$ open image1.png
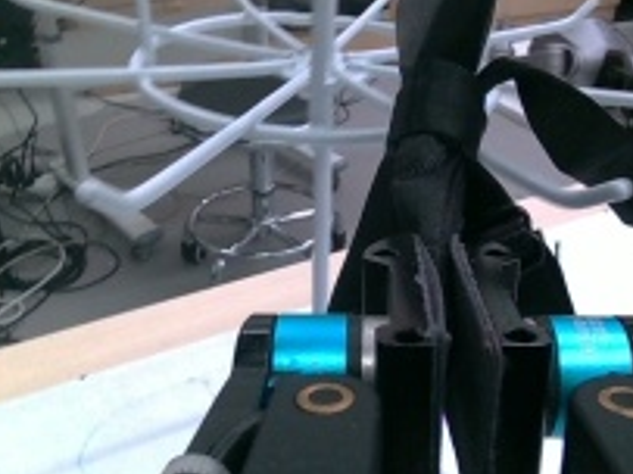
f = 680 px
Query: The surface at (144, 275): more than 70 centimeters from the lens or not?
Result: yes
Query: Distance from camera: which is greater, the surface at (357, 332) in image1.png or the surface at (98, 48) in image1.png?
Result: surface at (98, 48) in image1.png
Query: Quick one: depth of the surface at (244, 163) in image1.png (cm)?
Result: 210
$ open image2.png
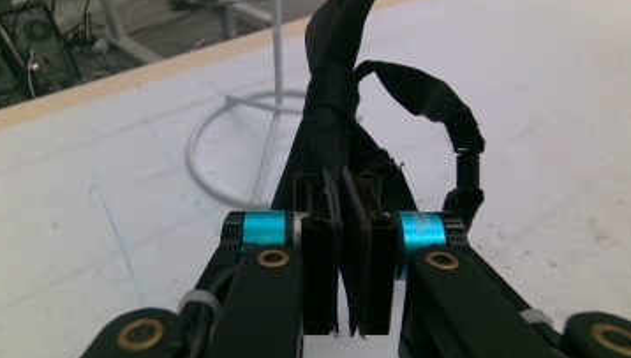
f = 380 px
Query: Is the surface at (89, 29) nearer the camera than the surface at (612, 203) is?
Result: no
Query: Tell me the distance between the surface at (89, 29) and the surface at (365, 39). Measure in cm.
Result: 188
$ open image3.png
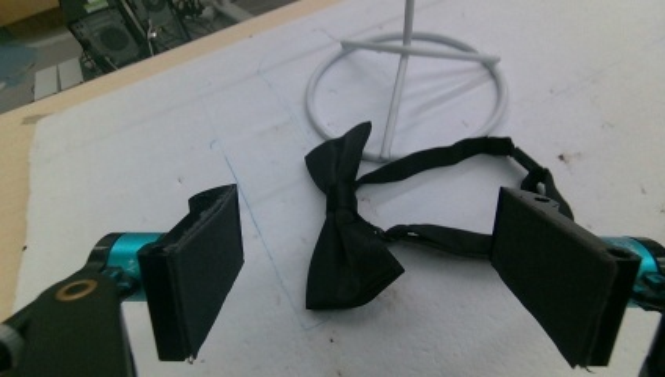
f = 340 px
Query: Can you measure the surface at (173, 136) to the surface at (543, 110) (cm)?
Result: 25
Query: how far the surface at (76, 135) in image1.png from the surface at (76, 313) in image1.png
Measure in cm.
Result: 59
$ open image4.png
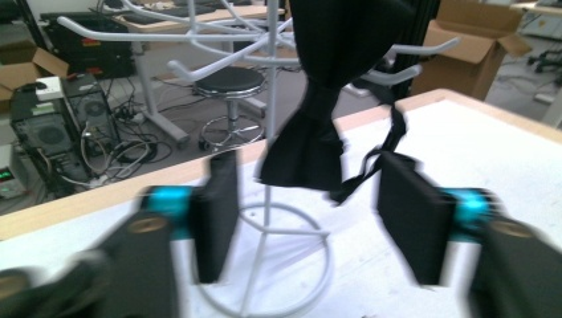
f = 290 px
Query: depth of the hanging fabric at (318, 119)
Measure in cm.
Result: 12
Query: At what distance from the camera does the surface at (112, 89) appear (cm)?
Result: 223
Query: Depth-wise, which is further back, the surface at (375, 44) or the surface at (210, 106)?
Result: surface at (210, 106)
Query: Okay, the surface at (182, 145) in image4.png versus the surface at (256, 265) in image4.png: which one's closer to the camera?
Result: surface at (256, 265) in image4.png
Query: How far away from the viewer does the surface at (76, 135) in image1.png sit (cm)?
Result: 187
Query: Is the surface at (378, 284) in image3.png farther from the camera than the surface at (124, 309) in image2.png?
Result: no
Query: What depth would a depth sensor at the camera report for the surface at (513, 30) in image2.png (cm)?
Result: 44
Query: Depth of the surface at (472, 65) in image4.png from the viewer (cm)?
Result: 175
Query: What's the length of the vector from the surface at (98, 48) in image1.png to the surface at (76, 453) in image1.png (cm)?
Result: 156
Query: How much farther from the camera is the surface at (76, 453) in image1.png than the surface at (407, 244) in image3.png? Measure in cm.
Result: 16
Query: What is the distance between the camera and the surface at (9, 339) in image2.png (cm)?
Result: 19
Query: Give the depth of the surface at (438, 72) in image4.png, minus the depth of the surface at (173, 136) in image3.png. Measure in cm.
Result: 168
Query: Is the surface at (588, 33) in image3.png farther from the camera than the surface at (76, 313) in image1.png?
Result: no
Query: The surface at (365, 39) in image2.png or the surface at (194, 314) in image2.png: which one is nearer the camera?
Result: surface at (194, 314) in image2.png
